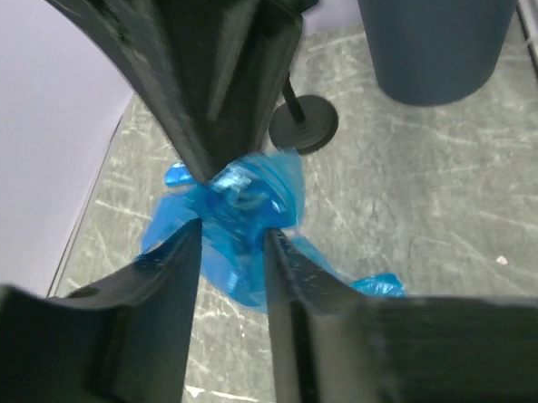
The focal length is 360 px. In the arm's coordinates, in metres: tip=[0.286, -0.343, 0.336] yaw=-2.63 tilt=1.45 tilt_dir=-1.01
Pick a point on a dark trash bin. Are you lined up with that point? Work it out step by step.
Dark trash bin: at (435, 22)
Going straight down, the gripper lands at: (354, 342)
Error right in the image ≈ 0.151 m
Error up in the image ≈ 0.283 m
Image right, in the arm's axes = (cos(yaw), sin(yaw)) = (cos(-2.63), sin(-2.63)) = (-0.872, -0.490)
Image up, in the arm's axes = (-sin(yaw), cos(yaw)) = (0.490, -0.872)
Move = error right · image right + error up · image up = 0.151 · (-0.872, -0.490) + 0.283 · (0.490, -0.872) = (0.007, -0.321) m
Target = tip + move = (0.286, -0.343) + (0.007, -0.321) = (0.293, -0.664) m
Distance to move = √(0.007² + (-0.321)²) = 0.321 m
Lined up (within 0.02 m)? 0.321 ≥ 0.02, so no
